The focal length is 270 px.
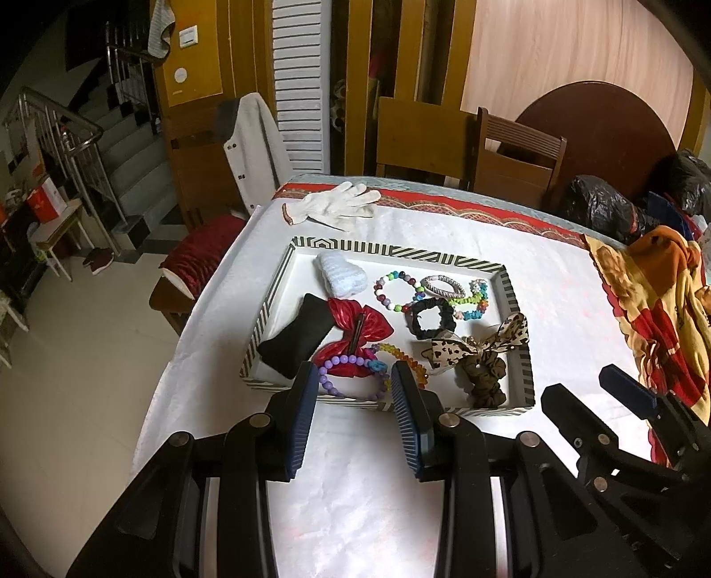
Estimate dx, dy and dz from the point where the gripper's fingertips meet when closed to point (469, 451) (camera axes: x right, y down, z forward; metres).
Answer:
(0.032, 0.008, -0.067)

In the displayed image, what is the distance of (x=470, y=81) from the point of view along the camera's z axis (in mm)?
749

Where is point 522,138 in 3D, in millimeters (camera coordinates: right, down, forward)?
(596, -573, 720)

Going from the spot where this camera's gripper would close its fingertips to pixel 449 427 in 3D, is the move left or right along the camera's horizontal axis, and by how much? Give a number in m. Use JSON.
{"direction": "right", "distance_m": 0.029}

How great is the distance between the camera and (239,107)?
2.304 feet

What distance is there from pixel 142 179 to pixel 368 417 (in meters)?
2.551

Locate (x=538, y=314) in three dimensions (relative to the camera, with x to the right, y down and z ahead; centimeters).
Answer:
(29.5, 2.6, 37.2)

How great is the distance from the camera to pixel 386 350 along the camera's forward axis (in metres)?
0.325

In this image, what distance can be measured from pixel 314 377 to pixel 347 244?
11.98 inches

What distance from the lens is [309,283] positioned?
1.266 feet

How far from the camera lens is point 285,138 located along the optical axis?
3.156 feet

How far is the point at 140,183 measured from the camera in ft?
5.283

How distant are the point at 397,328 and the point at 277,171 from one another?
0.824 m

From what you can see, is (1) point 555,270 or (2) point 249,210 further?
(2) point 249,210

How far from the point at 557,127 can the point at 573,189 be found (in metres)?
0.349

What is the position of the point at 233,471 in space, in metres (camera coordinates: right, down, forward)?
(-0.032, 0.045, 0.056)

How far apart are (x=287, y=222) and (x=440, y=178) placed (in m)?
0.797

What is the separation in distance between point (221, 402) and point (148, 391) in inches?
43.56

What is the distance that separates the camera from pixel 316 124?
915mm

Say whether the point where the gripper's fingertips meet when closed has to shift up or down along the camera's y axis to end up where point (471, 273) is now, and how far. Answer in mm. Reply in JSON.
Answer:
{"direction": "up", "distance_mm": 75}

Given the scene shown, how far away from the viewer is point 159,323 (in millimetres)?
1185

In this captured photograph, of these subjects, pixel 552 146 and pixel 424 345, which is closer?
pixel 424 345

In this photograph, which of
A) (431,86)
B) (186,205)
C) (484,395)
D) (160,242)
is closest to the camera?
(484,395)

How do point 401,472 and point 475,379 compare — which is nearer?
point 401,472

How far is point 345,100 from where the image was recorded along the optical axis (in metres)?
0.840

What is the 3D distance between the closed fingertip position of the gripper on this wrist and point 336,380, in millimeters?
180

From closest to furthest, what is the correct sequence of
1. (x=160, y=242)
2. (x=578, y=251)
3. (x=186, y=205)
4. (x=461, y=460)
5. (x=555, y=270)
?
(x=461, y=460) < (x=555, y=270) < (x=578, y=251) < (x=186, y=205) < (x=160, y=242)
